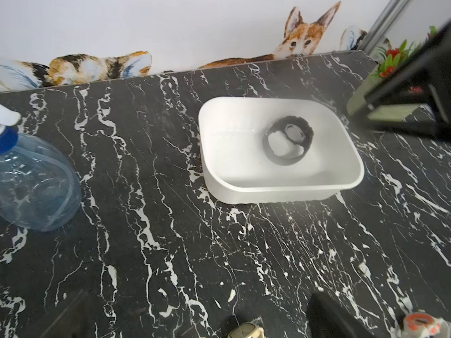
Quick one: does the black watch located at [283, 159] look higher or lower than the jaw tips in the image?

The black watch located at [283, 159] is higher in the image.

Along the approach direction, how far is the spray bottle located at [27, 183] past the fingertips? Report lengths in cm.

Looks like 14 cm.

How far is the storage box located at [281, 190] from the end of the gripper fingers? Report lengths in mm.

The fingertips are 235 mm from the storage box located at [281, 190].

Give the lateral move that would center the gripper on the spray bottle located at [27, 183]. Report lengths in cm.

Close to 17 cm to the left.

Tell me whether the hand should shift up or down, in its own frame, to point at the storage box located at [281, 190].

In the gripper's own frame, pointing straight at the storage box located at [281, 190] requires the gripper to move down.

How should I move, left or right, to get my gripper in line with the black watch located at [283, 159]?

Right, no doubt.

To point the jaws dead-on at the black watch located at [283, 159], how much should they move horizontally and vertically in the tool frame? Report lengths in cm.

Aligning the claw with the black watch located at [283, 159] in the tool frame takes 14 cm to the right and 7 cm down.

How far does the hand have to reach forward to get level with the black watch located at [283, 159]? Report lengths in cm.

29 cm.

